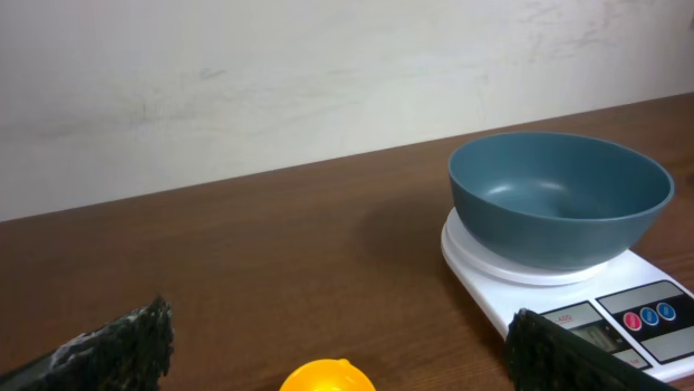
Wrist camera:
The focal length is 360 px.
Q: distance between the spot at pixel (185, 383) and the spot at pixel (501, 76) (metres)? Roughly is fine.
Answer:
The distance of the spot at pixel (185, 383) from the spot at pixel (501, 76) is about 0.65 m.
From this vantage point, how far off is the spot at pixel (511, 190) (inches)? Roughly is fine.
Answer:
Relative to the camera, the spot at pixel (511, 190) sits at a depth of 15 in.
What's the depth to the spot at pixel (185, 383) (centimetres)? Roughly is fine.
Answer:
Measured from the camera, the spot at pixel (185, 383) is 28 cm away.
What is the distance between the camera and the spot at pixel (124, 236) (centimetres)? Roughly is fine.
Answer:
Relative to the camera, the spot at pixel (124, 236) sits at a depth of 49 cm.
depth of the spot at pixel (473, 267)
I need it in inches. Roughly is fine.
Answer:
The depth of the spot at pixel (473, 267) is 13 in.
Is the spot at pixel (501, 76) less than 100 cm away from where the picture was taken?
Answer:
Yes
